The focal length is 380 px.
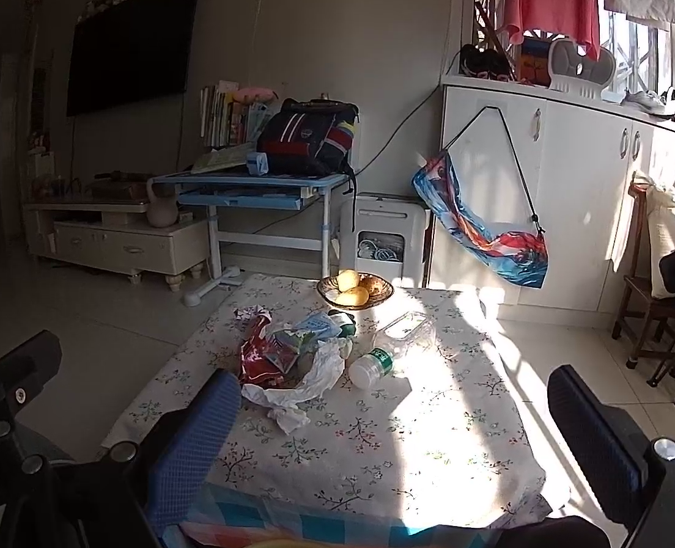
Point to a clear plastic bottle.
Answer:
[390,350]

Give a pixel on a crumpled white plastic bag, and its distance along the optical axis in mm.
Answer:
(302, 390), 430 mm

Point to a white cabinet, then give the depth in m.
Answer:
[565, 200], 1.255 m

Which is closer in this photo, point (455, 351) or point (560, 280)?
point (455, 351)

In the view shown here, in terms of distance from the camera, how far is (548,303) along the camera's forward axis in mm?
1421

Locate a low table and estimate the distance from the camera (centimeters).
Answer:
[394,445], 37.8 centimeters

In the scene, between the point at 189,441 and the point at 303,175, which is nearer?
the point at 189,441

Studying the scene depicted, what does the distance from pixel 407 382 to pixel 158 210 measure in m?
1.567

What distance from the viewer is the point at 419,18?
1.366m

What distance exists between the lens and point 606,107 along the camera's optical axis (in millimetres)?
1077

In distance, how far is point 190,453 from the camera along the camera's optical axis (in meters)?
0.083

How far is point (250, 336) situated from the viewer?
47.7 cm

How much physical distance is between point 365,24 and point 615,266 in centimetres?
154.6

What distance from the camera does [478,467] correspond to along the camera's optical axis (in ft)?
1.084

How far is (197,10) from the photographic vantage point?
5.151 ft

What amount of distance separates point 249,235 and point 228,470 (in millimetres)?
1453

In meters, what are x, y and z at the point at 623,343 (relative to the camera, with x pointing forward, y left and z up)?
(1.248, -1.205, -0.311)

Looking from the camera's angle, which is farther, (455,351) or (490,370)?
(455,351)

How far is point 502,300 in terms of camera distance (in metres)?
1.465

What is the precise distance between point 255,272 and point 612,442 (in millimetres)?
1955

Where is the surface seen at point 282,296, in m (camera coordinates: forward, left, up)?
(0.735, 0.108, -0.044)
